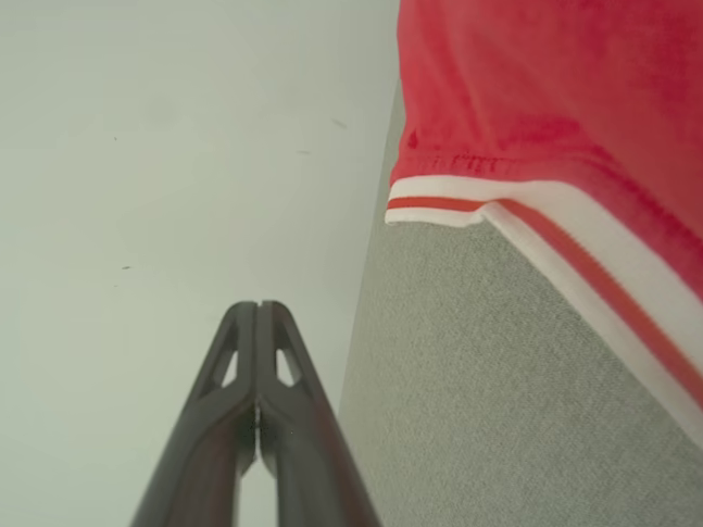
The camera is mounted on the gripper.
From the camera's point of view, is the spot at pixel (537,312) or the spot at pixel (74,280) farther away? The spot at pixel (74,280).
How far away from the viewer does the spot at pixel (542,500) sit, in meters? 0.210 m.
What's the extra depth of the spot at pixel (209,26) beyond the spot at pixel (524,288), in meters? 0.271 m.
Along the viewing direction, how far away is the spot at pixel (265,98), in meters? 0.540 m.
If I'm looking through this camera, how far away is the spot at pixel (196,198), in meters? 0.583 m.
